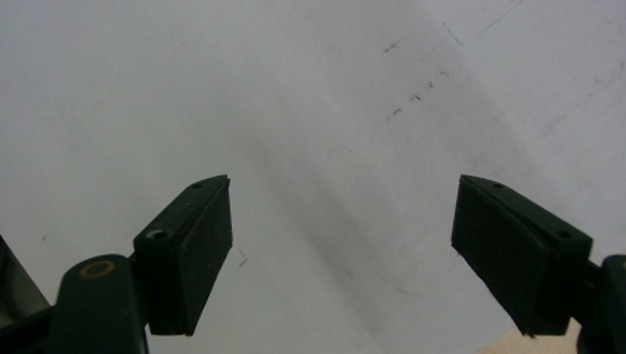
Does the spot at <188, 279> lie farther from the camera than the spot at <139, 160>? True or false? false
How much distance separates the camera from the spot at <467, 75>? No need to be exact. 15 cm
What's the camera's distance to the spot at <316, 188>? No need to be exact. 16 cm
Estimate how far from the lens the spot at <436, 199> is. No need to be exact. 15 cm
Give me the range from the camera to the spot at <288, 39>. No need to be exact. 16 cm
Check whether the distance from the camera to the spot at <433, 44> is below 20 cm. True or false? true
